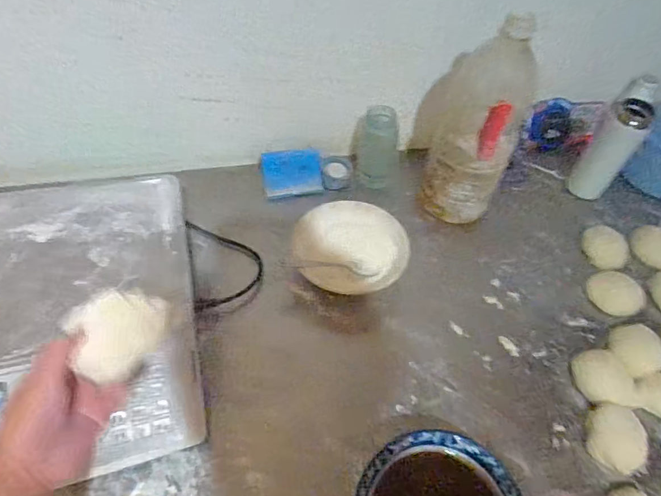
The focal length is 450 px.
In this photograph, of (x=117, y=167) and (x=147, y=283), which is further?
(x=117, y=167)

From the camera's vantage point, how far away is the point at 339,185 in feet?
2.60

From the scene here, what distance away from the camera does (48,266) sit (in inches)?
21.62

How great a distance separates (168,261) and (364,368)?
28.8 cm

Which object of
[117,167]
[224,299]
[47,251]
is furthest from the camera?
[117,167]

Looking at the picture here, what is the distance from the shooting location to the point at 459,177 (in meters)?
0.67

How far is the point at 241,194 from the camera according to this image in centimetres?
82.6

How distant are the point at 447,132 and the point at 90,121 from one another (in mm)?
614

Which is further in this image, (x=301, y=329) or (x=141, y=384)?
(x=301, y=329)

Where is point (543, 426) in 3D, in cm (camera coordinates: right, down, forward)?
(26.5, 22.2, 54.5)

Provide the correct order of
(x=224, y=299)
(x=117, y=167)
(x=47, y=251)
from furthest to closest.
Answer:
1. (x=117, y=167)
2. (x=224, y=299)
3. (x=47, y=251)

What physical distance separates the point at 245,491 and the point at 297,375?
0.16m

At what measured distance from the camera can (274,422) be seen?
0.57 meters

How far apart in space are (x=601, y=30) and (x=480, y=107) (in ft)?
1.68

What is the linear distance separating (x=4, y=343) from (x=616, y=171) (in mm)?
899

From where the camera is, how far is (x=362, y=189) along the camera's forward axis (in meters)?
0.78

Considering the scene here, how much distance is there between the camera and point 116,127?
2.722ft

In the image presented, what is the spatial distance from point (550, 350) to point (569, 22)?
0.76m

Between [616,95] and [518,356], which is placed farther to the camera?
[616,95]

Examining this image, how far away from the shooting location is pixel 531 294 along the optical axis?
0.66 m

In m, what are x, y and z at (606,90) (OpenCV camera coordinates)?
(0.558, -0.318, 0.878)

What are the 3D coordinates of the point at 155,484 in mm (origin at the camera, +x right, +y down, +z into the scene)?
(-189, 256, 496)

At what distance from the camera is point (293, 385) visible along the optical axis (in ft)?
1.99
